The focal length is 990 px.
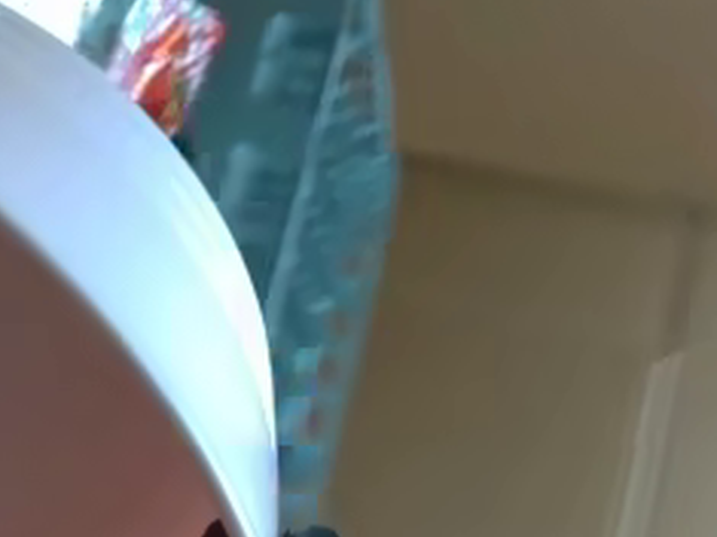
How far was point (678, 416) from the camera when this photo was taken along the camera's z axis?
1.267m

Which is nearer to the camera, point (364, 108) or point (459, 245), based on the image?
point (364, 108)

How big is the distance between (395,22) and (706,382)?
61.9 cm

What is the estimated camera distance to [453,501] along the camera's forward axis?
4.085 ft

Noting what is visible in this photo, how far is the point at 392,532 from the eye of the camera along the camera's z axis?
1237mm

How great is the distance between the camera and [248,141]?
63.9 cm

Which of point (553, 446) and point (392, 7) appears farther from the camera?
point (553, 446)

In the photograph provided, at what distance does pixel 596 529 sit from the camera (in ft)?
4.072

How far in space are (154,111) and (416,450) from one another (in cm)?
84.0

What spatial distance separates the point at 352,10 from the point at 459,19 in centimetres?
30.8

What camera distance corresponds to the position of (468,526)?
124.0cm

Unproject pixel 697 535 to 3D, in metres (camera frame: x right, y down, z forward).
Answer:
(0.402, 0.318, 1.241)

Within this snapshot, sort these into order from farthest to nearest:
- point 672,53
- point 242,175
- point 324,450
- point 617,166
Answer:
point 617,166, point 324,450, point 672,53, point 242,175

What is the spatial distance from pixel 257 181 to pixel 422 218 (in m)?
0.688

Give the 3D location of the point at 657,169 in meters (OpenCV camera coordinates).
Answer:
(0.349, -0.118, 1.196)

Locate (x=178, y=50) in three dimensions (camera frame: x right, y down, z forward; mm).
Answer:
(-92, -111, 495)

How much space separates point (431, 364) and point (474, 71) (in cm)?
39.9

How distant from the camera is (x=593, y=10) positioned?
88.8 centimetres

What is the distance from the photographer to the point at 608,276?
129.6cm

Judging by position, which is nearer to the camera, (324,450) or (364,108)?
(364,108)

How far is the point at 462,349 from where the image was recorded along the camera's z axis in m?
1.278

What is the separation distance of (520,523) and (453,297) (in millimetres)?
286

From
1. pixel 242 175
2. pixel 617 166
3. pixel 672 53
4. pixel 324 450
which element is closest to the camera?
pixel 242 175
